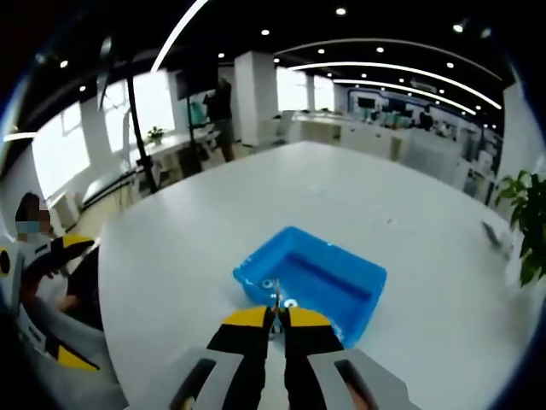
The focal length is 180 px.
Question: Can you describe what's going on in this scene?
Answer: A gripper with black, yellow and pale parts reaches toward a blue tray holding a few small pale items on a large white table. Around it is an open office with bright windows, desks and curved strip lights on a dark ceiling. A person is seated at the left, and someone in dark clothes stands farther back.

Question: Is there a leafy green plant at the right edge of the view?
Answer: Yes, there is.

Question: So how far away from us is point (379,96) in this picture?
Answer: ~3445 millimetres

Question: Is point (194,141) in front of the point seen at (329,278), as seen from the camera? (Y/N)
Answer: N

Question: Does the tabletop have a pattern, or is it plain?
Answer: It's plain white.

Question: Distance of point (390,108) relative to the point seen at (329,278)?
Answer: ~5194 millimetres

